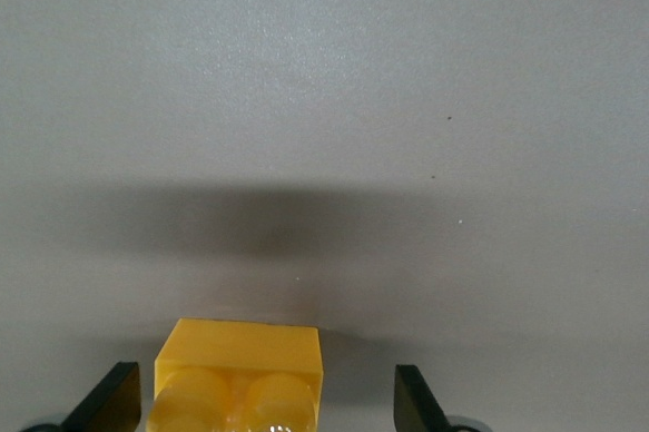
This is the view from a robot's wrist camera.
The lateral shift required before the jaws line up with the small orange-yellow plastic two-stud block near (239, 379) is 1.1cm left.
